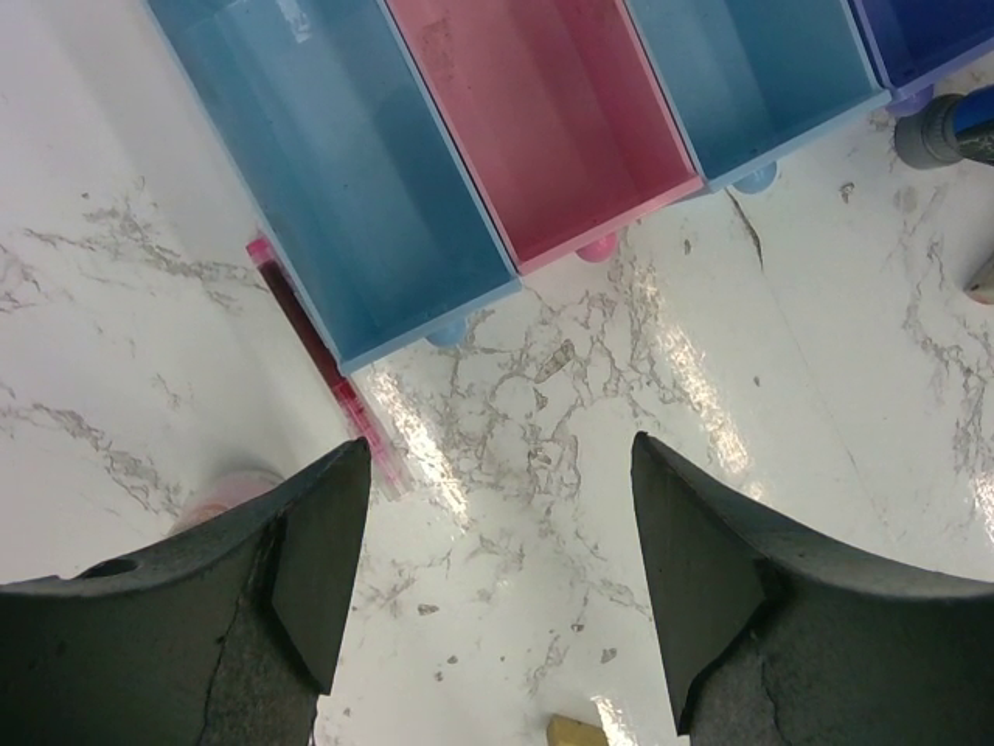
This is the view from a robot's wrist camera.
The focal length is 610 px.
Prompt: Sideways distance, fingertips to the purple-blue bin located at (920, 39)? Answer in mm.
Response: 194 mm right to line up with the purple-blue bin located at (920, 39).

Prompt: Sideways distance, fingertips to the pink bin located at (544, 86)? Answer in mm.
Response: 20 mm right to line up with the pink bin located at (544, 86).

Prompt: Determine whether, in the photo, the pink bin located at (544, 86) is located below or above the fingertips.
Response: The pink bin located at (544, 86) appears above the fingertips in the photo.

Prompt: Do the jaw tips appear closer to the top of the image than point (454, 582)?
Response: Yes.

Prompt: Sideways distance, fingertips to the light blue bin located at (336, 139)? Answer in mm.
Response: 76 mm left to line up with the light blue bin located at (336, 139).

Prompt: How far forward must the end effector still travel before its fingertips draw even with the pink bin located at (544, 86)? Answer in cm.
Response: Estimated 19.9 cm.

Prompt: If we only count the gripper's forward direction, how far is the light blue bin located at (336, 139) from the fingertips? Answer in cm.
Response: 17.9 cm.

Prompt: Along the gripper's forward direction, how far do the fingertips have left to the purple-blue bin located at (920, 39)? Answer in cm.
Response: 21.7 cm.

